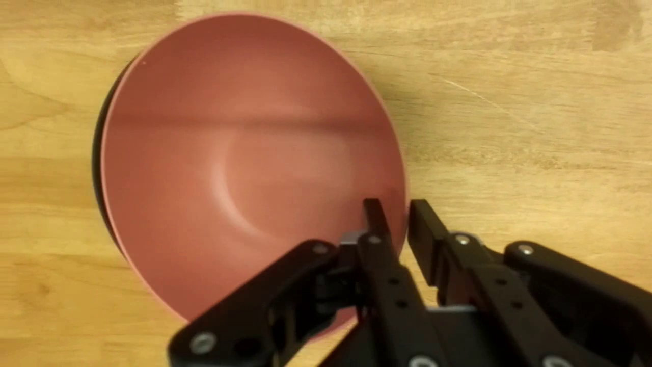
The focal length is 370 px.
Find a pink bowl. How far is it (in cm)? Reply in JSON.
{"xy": [250, 151], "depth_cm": 25.2}
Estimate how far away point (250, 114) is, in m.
0.241
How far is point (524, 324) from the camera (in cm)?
8.0
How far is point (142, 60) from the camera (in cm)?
19.0
